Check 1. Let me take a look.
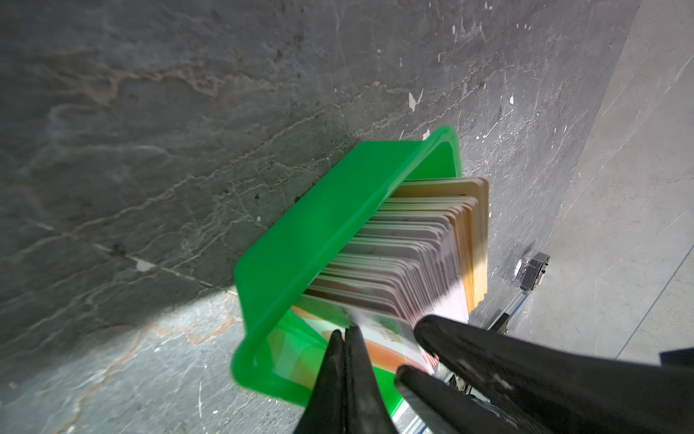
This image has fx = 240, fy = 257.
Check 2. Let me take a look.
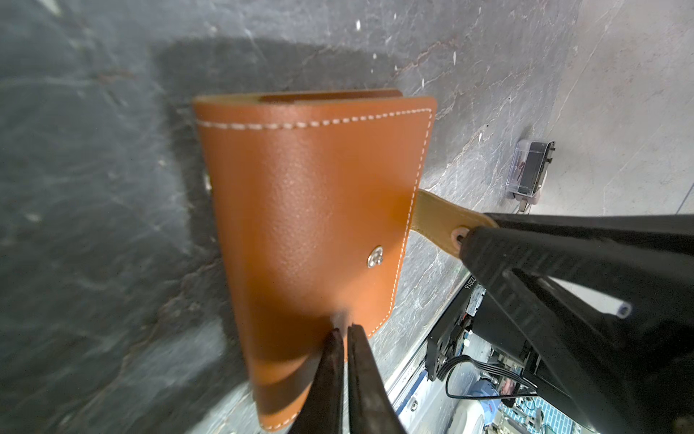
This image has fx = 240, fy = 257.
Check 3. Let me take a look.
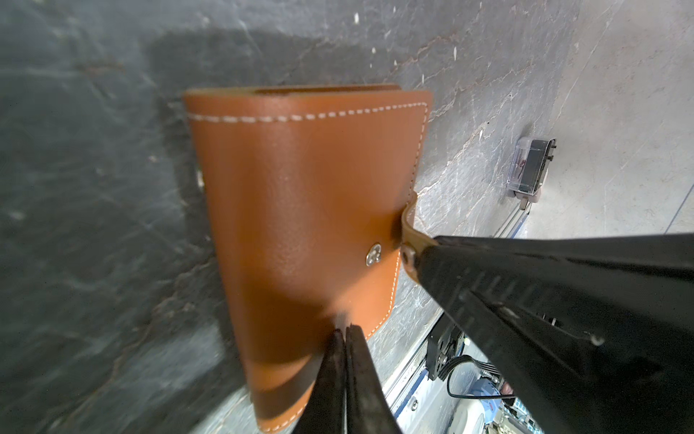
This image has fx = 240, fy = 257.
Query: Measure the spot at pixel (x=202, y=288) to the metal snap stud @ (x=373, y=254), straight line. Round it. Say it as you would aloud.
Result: six centimetres
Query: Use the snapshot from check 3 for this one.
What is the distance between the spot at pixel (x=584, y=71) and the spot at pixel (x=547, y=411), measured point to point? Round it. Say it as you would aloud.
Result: fifty-one centimetres
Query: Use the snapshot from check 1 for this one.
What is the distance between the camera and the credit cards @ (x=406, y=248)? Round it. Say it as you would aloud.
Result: eight centimetres
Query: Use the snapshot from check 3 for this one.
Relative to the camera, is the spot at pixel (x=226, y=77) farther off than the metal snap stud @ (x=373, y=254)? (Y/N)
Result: N
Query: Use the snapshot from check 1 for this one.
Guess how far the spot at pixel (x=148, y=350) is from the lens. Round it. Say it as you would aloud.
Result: eight centimetres
